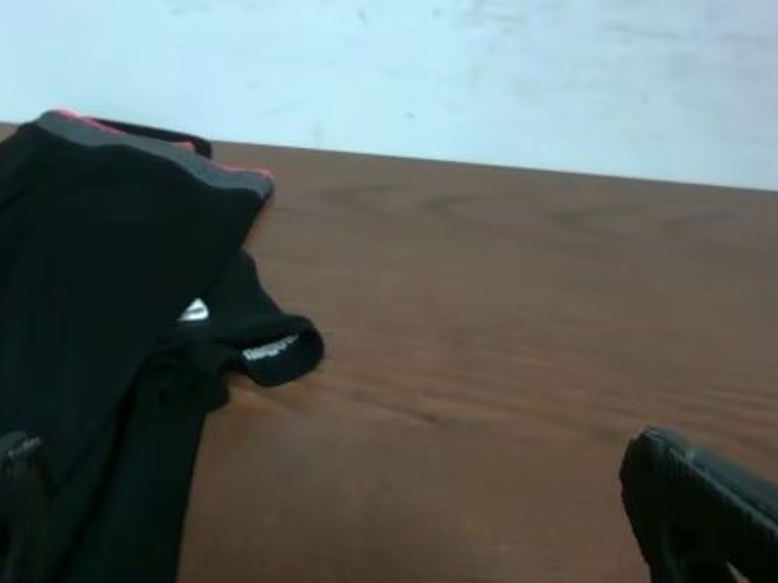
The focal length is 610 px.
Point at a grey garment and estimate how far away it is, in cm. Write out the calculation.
Pixel: (62, 124)
Opposite edges: (39, 117), (272, 190)
Size in pixels = sqrt((272 - 39)^2 + (190 - 117)^2) = 244 px
Real size ≈ 21.9 cm
Depth = focal length * real size / size in pixels = 610 * 21.9 / 244 = 54.8 cm
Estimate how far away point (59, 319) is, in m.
0.32
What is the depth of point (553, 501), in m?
0.28
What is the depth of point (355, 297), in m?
0.41
